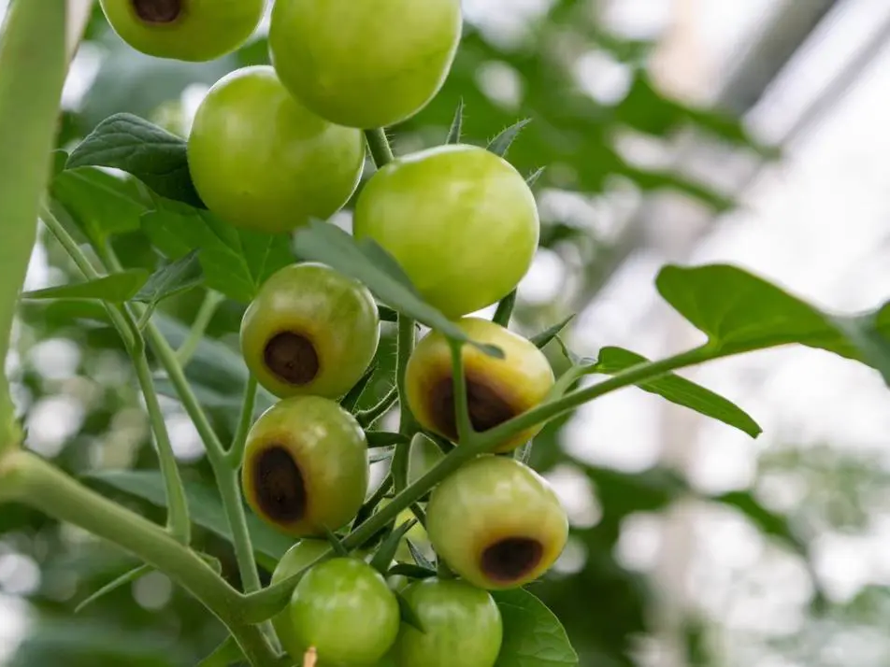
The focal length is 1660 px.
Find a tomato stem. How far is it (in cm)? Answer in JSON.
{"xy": [146, 386], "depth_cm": 47.6}
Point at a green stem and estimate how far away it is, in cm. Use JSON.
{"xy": [474, 449], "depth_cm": 40.2}
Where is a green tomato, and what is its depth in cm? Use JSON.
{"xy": [452, 223], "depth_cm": 40.2}
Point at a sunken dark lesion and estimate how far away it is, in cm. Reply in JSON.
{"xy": [476, 405], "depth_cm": 41.0}
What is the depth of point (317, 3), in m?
0.404
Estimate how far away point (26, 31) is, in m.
0.333
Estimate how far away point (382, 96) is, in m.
0.411
